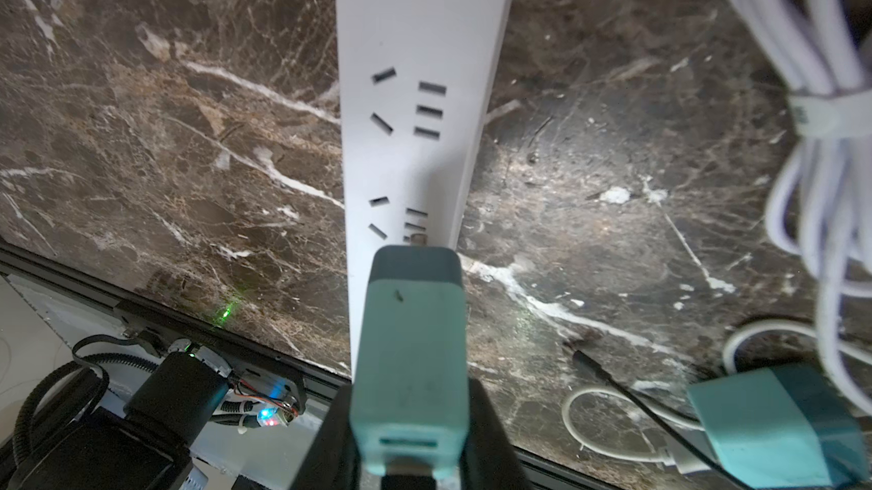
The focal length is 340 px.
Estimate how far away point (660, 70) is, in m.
0.102
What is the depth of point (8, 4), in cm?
16.7
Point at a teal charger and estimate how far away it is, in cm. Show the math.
Location: (409, 403)
Edge pixels: (357, 358), (466, 364)
Size in pixels = sqrt((466 - 357)^2 + (364 - 358)^2) = 109 px
Physical size: about 2.4 cm
Depth = focal length * physical size / size in pixels = 340 * 2.4 / 109 = 7.5 cm
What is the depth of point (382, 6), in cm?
8.6
